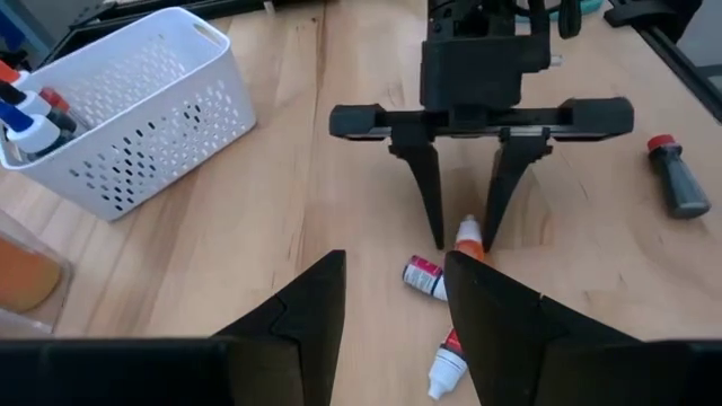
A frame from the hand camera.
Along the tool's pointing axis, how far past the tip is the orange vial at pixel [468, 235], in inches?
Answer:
5.1 in.
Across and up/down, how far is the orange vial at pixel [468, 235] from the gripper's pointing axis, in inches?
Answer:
2.4 in to the right and 1.9 in down.
